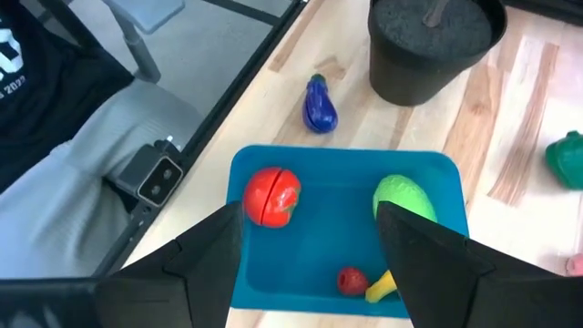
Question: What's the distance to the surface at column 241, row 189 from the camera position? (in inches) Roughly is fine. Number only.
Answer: 10

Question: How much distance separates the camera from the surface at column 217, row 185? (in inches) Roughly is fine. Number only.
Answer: 12

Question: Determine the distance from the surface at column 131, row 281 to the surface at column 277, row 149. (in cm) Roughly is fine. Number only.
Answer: 21

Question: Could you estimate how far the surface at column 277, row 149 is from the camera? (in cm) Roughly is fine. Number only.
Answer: 25

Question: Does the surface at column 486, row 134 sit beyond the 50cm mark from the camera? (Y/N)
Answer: N

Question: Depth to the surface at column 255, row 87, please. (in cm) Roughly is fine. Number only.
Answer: 36

